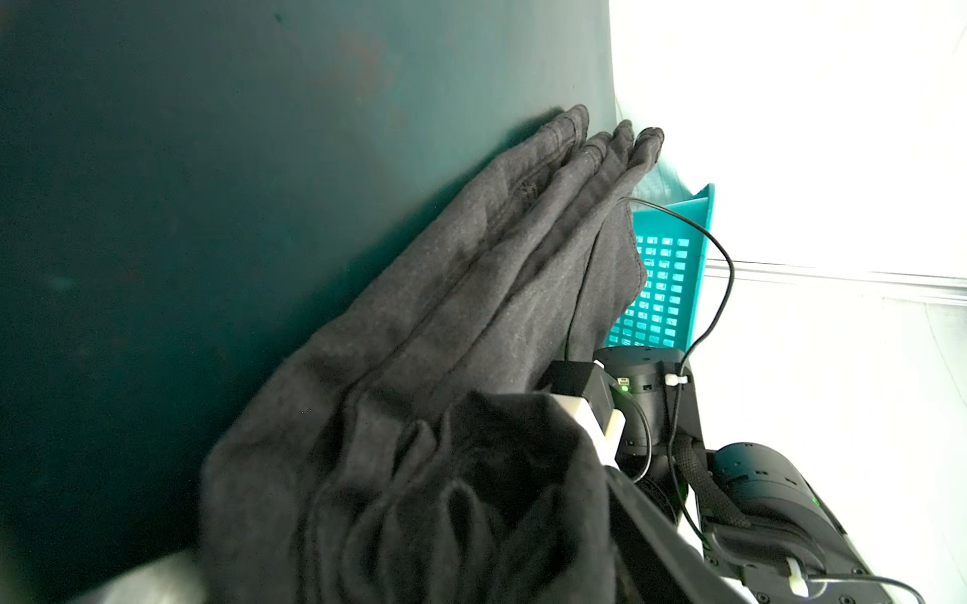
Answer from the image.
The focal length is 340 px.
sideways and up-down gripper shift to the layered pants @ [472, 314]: left by 0.3 centimeters, up by 3.2 centimeters
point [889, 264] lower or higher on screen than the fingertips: higher
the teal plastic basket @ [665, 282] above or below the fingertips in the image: above
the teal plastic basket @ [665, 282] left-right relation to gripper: right
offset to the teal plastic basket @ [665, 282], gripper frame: right by 19.1 centimeters, down by 5.9 centimeters, forward by 25.6 centimeters
